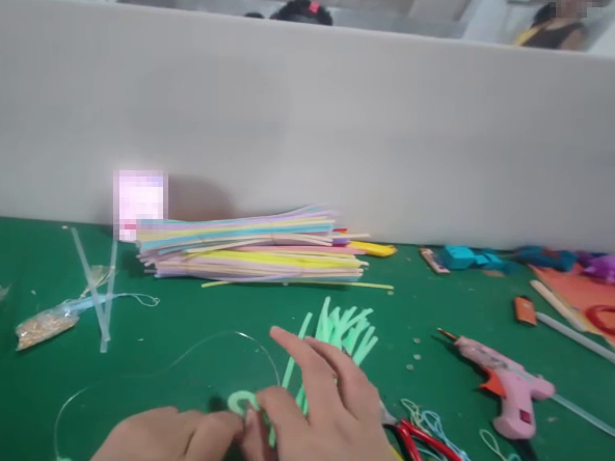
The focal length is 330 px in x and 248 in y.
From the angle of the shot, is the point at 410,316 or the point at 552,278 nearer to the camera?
the point at 410,316

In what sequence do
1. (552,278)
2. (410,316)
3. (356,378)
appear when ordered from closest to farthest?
1. (356,378)
2. (410,316)
3. (552,278)

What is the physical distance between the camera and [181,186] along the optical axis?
481mm

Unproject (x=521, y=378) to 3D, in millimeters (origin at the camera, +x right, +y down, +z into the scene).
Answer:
(228, 217, 429)

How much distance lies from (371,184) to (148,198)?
1.145ft

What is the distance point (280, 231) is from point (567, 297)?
48.1 centimetres

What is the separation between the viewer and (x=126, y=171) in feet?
1.501

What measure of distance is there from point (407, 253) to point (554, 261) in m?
0.250

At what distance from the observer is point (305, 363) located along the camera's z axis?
9.25 inches

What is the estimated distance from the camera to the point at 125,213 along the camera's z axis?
18.55 inches

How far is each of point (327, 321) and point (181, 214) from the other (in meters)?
0.303

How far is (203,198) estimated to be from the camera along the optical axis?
49.7 centimetres

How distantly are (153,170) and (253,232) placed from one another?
194 mm

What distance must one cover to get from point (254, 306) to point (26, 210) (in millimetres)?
434

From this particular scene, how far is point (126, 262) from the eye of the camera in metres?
0.454

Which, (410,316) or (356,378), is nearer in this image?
(356,378)

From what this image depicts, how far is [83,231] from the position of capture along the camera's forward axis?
0.497 meters

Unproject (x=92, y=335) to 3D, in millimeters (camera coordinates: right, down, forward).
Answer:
(-247, 161, 336)

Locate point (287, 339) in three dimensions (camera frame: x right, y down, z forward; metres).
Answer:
(-0.017, 0.109, 0.252)

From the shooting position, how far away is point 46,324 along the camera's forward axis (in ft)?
1.048

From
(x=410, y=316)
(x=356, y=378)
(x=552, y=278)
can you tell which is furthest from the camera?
(x=552, y=278)

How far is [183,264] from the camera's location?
0.446 metres
